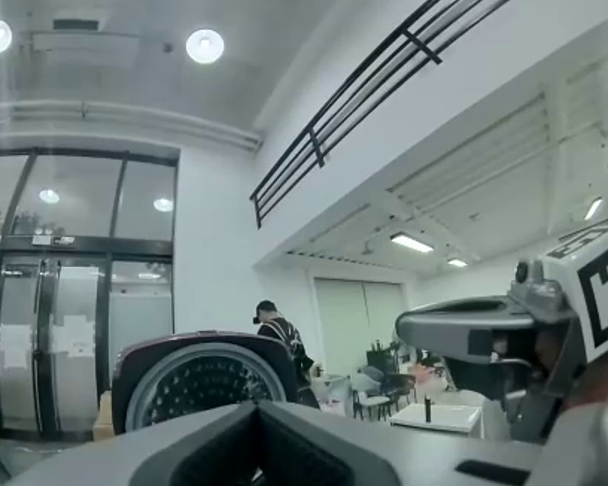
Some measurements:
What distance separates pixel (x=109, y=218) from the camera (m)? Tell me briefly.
2.54 meters, roughly.
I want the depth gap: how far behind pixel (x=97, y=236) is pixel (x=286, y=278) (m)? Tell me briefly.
Roughly 1.36 meters farther from the camera.
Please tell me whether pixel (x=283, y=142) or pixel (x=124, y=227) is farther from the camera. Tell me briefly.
Farther: pixel (x=283, y=142)
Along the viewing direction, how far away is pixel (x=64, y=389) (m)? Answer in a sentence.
It's about 1.33 meters away.
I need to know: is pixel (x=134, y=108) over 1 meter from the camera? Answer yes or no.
yes
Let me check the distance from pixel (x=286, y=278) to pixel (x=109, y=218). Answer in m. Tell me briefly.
2.94 meters or so.
